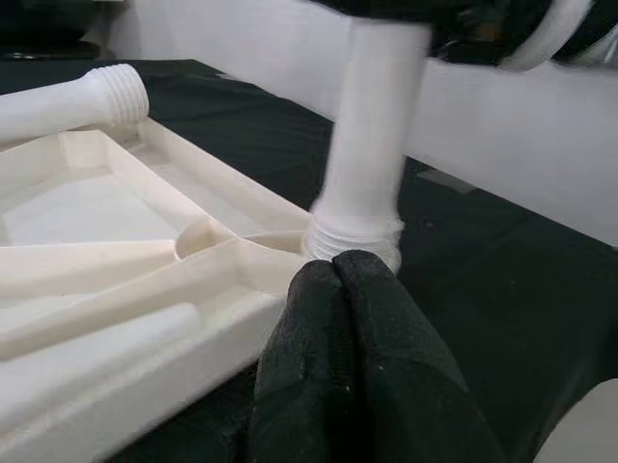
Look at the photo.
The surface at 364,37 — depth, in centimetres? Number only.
16.4
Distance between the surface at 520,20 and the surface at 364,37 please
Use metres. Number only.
0.060
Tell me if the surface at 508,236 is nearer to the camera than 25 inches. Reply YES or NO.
YES
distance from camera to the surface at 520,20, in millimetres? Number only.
151
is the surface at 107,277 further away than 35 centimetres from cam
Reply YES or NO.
NO
